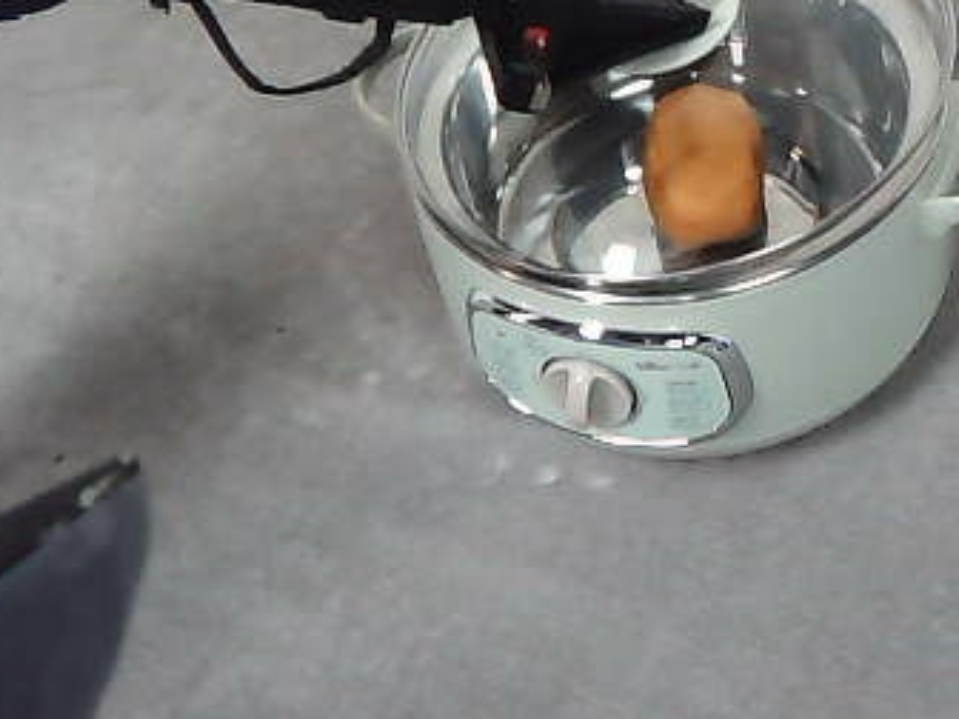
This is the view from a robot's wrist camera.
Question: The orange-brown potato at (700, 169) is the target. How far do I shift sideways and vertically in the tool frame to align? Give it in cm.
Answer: It's 4 cm right and 10 cm down.

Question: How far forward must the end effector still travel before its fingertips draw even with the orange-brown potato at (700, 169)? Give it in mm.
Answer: About 422 mm, forward only.

